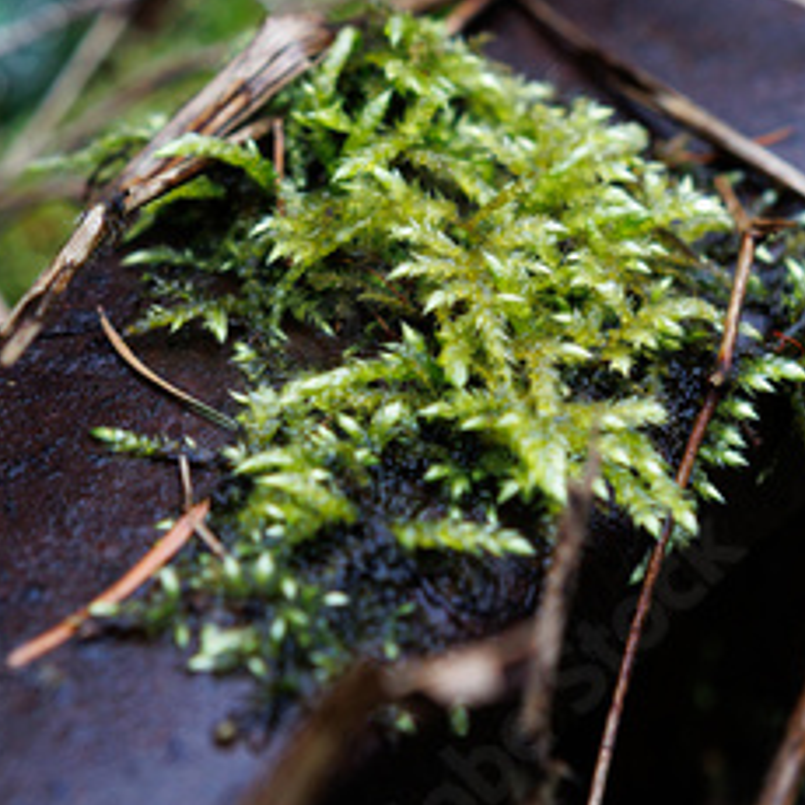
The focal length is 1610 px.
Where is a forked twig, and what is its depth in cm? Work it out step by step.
Location: (162, 169)
Edge pixels: (1, 358), (309, 19)
Size in pixels = sqrt((309 - 1)^2 + (358 - 19)^2) = 458 px
True size: about 4.9 cm
Depth = focal length * true size / size in pixels = 1610 * 4.9 / 458 = 17.2 cm
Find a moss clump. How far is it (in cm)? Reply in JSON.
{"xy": [453, 341], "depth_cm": 14.9}
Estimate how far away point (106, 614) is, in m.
0.13
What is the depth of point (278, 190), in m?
0.17
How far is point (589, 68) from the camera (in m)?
0.20
